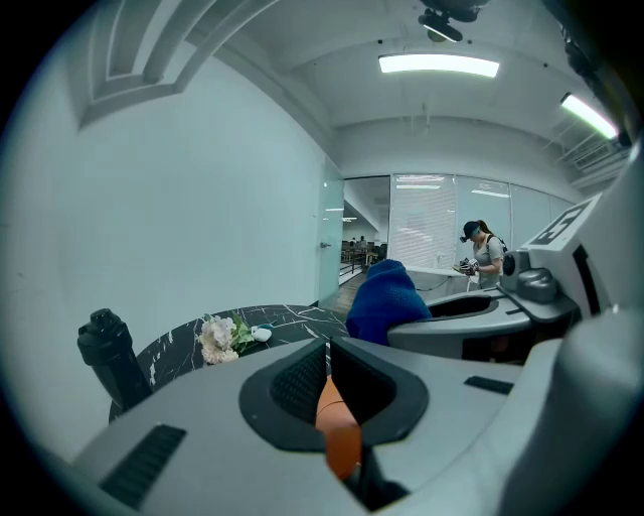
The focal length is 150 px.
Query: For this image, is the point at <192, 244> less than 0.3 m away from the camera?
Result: No.
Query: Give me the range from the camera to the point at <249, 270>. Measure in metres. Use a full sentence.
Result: In camera coordinates, the point at <249, 270> has a depth of 1.22 m.
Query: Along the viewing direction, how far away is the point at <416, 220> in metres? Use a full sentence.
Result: Measured from the camera, the point at <416, 220> is 2.16 m away.
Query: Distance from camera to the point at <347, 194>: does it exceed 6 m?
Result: No.
